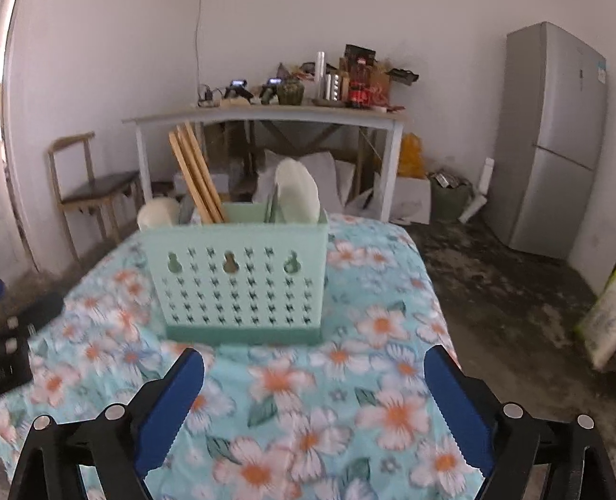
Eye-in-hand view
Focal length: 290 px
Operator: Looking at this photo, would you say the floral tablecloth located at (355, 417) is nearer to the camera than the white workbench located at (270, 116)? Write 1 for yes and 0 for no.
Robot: 1
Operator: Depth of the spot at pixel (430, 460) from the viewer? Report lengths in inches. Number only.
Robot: 7.0
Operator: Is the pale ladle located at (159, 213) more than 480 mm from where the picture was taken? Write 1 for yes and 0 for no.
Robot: 0
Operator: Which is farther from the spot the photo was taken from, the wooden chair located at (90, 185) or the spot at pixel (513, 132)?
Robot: spot at pixel (513, 132)
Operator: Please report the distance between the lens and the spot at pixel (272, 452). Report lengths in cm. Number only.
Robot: 19.0
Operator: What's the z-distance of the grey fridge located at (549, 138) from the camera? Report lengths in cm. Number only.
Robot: 118.0
